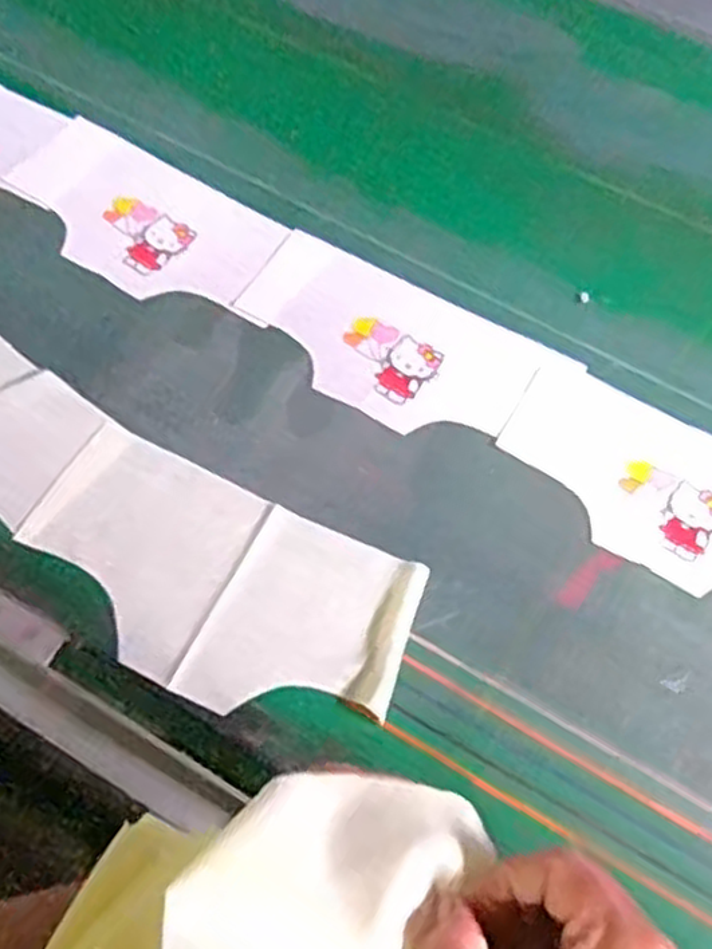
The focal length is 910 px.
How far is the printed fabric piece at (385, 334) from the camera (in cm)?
75.5
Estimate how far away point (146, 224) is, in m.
0.791
